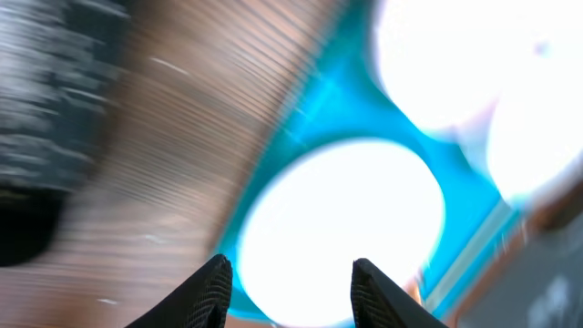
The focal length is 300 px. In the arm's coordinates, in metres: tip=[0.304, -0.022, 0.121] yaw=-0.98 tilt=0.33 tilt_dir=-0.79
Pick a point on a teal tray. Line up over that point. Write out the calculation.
Teal tray: at (342, 109)
Where the gripper would land: (232, 144)
Offset right in the image ≈ 0.083 m
Offset up in the image ≈ 0.020 m
Image right, in the arm's axes = (cos(yaw), sin(yaw)) = (cos(-0.98), sin(-0.98)) = (0.557, -0.830)
Image up, in the arm's axes = (-sin(yaw), cos(yaw)) = (0.830, 0.557)
Move = offset right × image right + offset up × image up = 0.083 × (0.557, -0.830) + 0.020 × (0.830, 0.557) = (0.063, -0.058) m
Goal = tip + move = (0.304, -0.022) + (0.063, -0.058) = (0.367, -0.080) m
Length of the move = √(0.063² + (-0.058)²) = 0.086 m
Lined up to begin with (within 0.02 m)? 0.086 ≥ 0.02, so no
